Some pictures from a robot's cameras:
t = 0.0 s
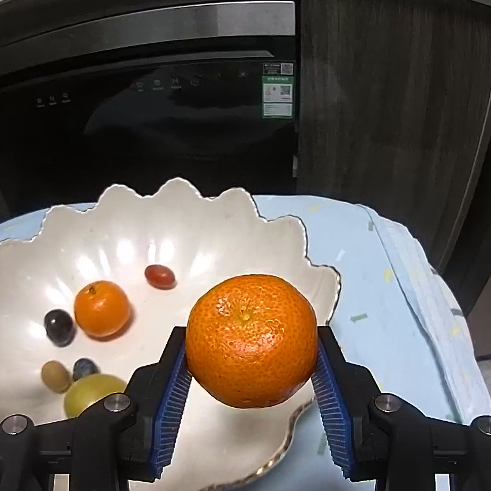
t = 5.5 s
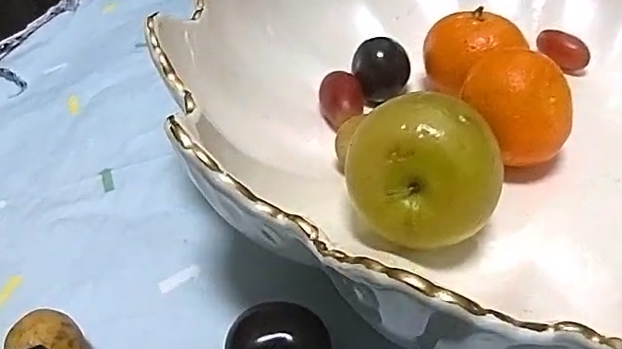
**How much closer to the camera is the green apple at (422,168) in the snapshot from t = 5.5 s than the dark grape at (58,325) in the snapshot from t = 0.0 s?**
9.0 cm

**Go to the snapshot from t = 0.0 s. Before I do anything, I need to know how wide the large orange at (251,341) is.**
4.0 cm

